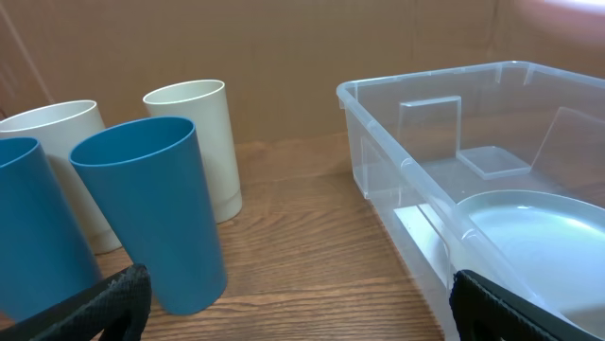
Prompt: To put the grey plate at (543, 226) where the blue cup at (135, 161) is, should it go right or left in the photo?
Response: Left

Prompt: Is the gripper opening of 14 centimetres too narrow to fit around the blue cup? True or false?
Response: False

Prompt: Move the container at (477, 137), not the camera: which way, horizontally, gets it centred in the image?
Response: Left

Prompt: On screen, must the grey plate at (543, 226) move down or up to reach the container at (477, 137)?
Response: Up

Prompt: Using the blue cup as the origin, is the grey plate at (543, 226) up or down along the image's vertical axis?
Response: Down

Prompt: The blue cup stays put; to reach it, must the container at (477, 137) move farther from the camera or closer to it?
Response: Closer

